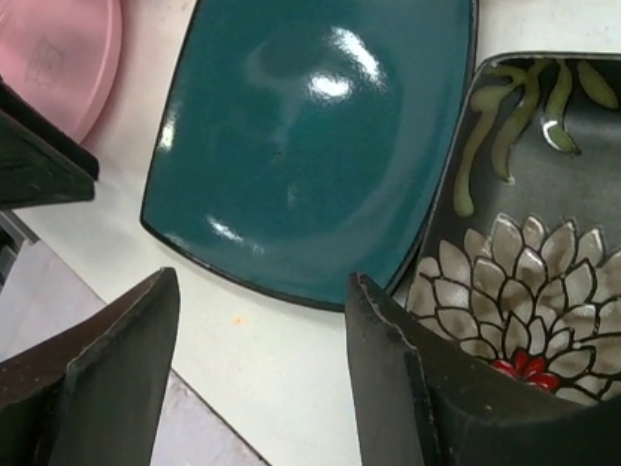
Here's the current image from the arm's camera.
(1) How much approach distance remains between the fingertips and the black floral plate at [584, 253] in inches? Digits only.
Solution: 2.4
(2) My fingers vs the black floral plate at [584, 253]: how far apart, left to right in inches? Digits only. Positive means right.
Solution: 5.1
